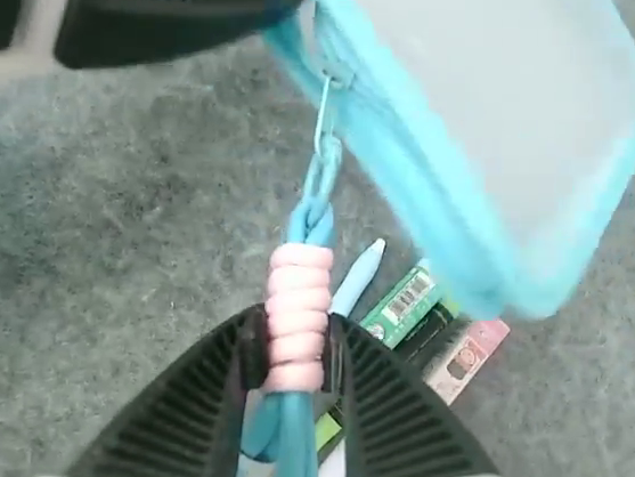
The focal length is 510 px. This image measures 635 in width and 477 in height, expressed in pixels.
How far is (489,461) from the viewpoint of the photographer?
0.272 ft

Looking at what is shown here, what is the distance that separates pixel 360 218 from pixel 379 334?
0.057 meters

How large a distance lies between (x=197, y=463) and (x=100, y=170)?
0.589 ft

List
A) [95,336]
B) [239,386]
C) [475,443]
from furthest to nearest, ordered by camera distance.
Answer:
[95,336] → [239,386] → [475,443]

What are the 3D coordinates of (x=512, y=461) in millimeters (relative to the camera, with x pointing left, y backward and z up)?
(-99, -257, -113)

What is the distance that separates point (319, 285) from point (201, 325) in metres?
0.115

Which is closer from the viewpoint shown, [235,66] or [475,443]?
[475,443]

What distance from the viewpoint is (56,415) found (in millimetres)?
223

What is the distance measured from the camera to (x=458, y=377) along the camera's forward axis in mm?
241

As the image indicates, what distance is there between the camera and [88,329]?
227mm

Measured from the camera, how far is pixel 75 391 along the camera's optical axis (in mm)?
225

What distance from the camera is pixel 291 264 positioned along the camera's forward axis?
138 mm

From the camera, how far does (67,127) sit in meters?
0.230

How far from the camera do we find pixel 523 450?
25.8 centimetres

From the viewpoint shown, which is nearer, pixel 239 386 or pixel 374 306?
pixel 239 386

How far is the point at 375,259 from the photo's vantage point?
0.245m

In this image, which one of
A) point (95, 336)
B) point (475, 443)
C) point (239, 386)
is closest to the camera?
point (475, 443)

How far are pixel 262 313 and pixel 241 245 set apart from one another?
4.34 inches

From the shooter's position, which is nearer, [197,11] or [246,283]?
[197,11]

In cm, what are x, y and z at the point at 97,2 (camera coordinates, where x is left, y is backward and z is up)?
(4.1, -9.9, 4.4)

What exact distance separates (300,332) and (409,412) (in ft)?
0.137

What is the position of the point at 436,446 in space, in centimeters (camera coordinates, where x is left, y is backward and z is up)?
(-2.0, -8.7, -3.6)

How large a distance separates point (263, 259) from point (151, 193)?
0.193ft
